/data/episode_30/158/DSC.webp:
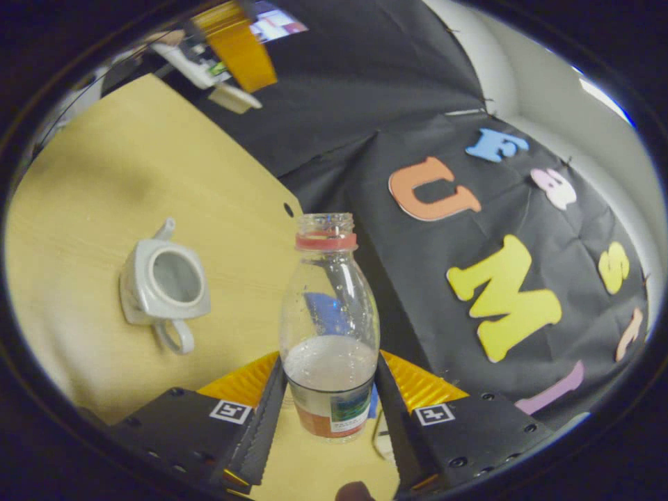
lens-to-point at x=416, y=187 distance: 82.4 cm.
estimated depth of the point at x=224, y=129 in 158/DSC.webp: 81.5 cm.
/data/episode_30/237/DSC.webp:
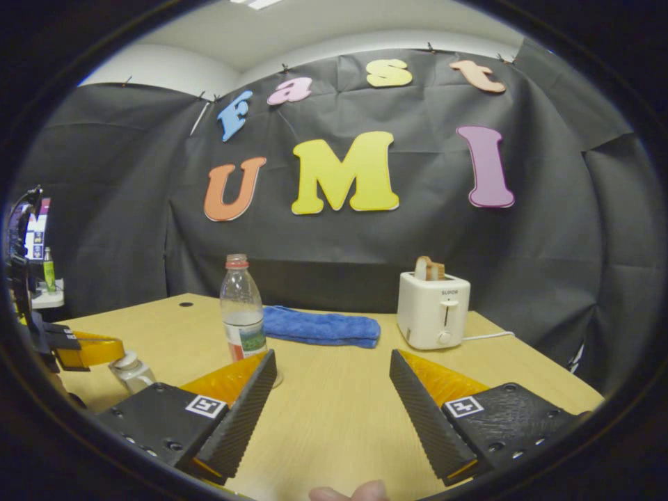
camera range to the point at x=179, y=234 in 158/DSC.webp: 24.2 cm.
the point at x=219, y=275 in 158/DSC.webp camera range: 27.7 cm.
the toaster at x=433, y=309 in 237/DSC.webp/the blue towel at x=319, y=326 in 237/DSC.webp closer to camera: The toaster.
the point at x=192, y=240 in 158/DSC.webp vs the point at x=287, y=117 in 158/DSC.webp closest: The point at x=192, y=240 in 158/DSC.webp.
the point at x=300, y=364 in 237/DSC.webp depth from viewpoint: 36.3 cm.
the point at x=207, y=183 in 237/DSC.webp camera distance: 94.8 cm.
